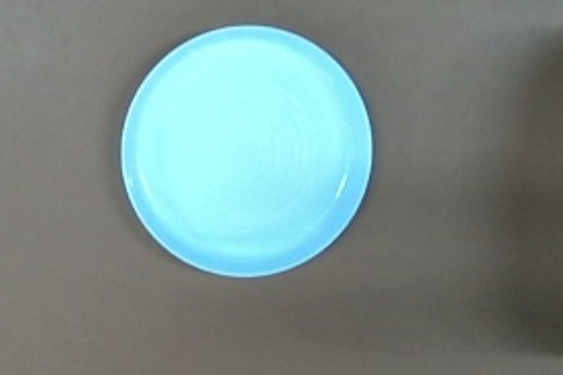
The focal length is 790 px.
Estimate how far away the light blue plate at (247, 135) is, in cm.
58.7
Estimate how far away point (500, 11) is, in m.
0.592
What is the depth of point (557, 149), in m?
0.609
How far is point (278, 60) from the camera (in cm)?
58.6
